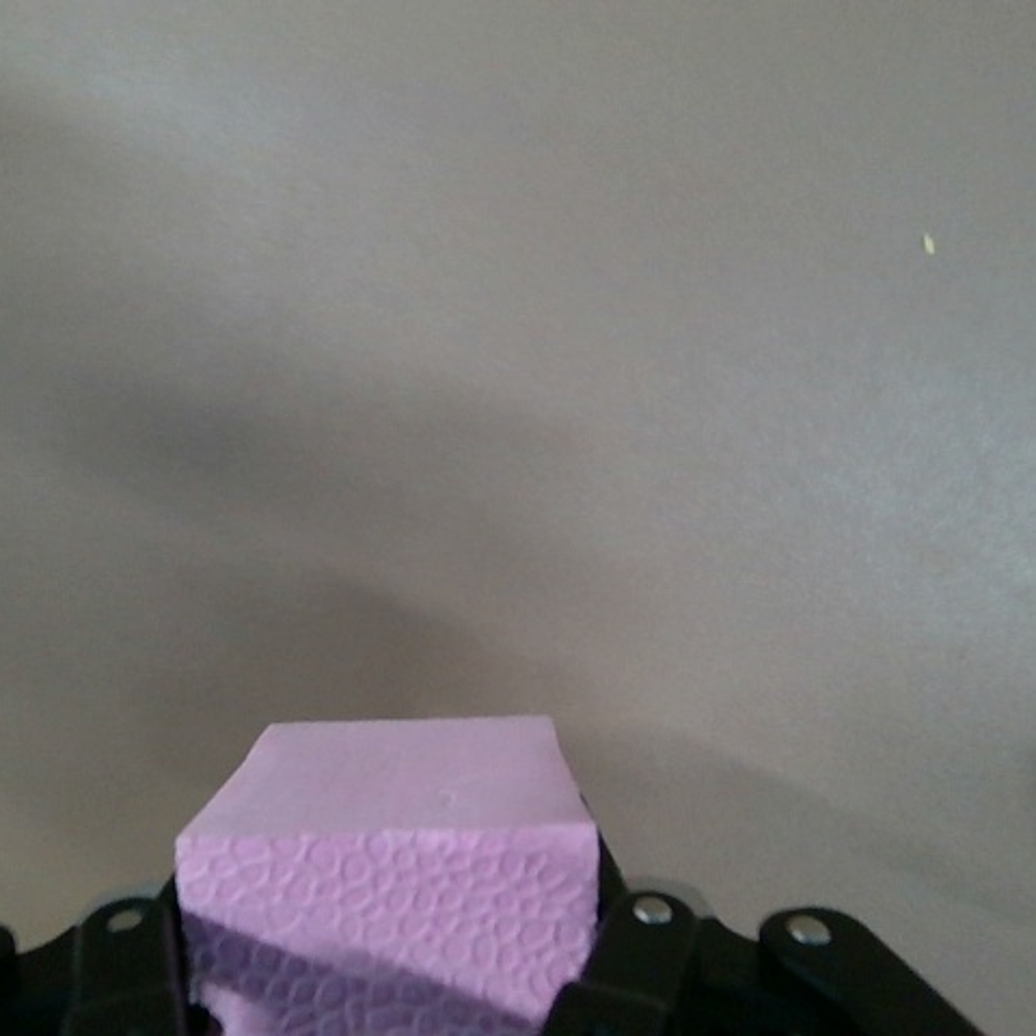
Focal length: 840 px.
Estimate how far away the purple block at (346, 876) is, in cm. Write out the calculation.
Real size ≈ 5.7 cm
Endpoints: (178, 876), (596, 876)
Size in the image = 596 - 178 = 418 px
Depth = focal length · real size / size in the image = 840 · 5.7 / 418 = 11.5 cm
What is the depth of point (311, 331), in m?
0.24
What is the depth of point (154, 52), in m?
0.24
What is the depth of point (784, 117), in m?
0.22
